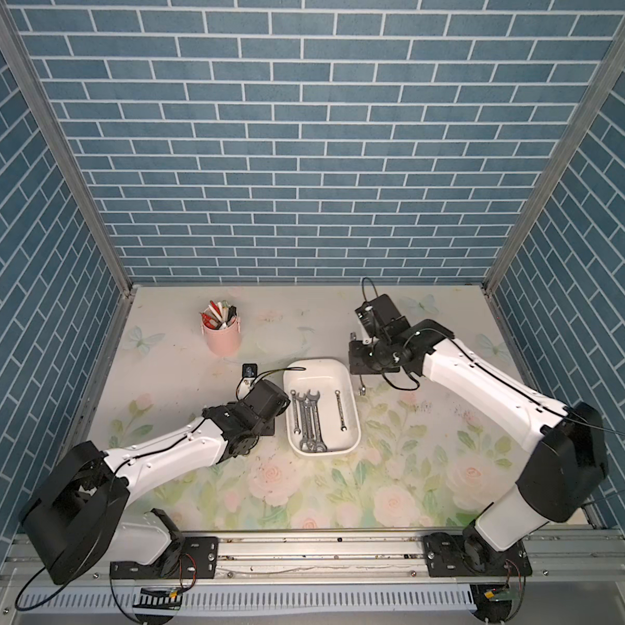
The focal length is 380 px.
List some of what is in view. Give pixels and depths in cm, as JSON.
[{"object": "silver wrench", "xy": [343, 426], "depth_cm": 92.9}, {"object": "pens in cup", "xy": [220, 314], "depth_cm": 103.1}, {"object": "aluminium base rail", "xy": [326, 553], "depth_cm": 76.6}]
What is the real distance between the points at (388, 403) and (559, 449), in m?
0.554
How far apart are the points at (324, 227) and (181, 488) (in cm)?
76.1
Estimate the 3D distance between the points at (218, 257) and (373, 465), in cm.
74.2
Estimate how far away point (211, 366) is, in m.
1.047
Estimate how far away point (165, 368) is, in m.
1.039
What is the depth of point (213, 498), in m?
0.826
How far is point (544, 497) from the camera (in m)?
0.465
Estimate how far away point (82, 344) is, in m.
1.032
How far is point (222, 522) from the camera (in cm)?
79.6
